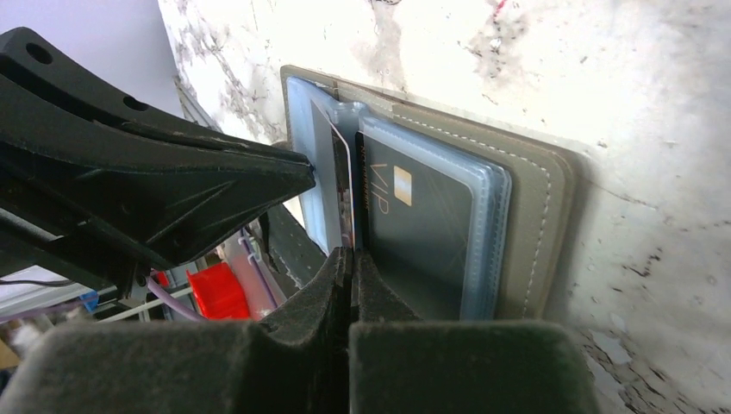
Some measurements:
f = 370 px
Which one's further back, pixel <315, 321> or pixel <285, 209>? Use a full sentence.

Of pixel <315, 321> and pixel <285, 209>, the more remote from the camera is pixel <285, 209>.

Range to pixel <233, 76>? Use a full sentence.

Looking through the camera, pixel <233, 76> is about 29 cm away.

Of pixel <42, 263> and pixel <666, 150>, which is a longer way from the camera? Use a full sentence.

Between pixel <42, 263> and pixel <666, 150>, the more distant from the lens is pixel <42, 263>.

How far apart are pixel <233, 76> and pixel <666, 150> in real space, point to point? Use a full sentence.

The Euclidean distance from pixel <233, 76> to pixel <666, 150> measures 29 cm.

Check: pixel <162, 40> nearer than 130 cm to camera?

yes

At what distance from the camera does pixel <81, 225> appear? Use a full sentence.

Looking through the camera, pixel <81, 225> is about 14 cm away.

